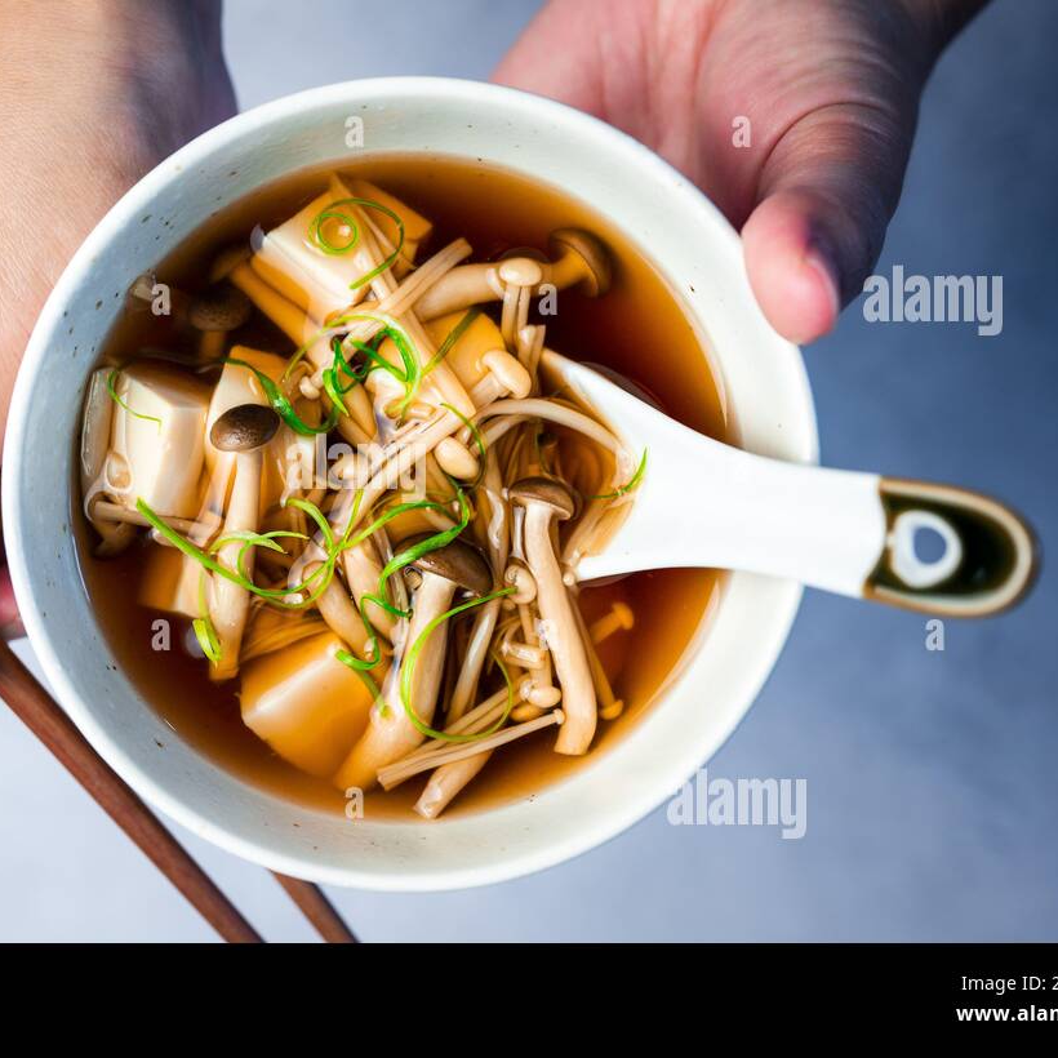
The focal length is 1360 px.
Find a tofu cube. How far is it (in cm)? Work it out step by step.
Location: (323, 267)
Endpoints: (271, 285), (407, 207)
Size in the image = sqrt((407 - 271)^2 + (285 - 207)^2) = 157 px
True size: about 2.7 cm
Depth = focal length * true size / size in the image = 1360 * 2.7 / 157 = 23.4 cm
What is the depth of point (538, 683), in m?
0.25
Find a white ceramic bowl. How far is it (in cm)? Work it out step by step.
Location: (257, 165)
Endpoints: (332, 883), (472, 84)
Size in the image = sqrt((472 - 332)^2 + (883 - 84)^2) = 811 px
True size: about 12.7 cm
Depth = focal length * true size / size in the image = 1360 * 12.7 / 811 = 21.3 cm
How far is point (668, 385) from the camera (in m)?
0.25
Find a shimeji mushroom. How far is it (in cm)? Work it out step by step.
Location: (238, 521)
Endpoints: (223, 676), (250, 404)
Size in the image = sqrt((250 - 223)^2 + (676 - 404)^2) = 273 px
True size: about 4.8 cm
Depth = focal length * true size / size in the image = 1360 * 4.8 / 273 = 23.9 cm
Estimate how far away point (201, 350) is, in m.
0.25
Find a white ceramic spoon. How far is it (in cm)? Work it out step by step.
Location: (798, 516)
Endpoints: (550, 379), (1028, 581)
Size in the image = sqrt((1028 - 550)^2 + (581 - 379)^2) = 519 px
True size: about 7.6 cm
Depth = focal length * true size / size in the image = 1360 * 7.6 / 519 = 19.9 cm
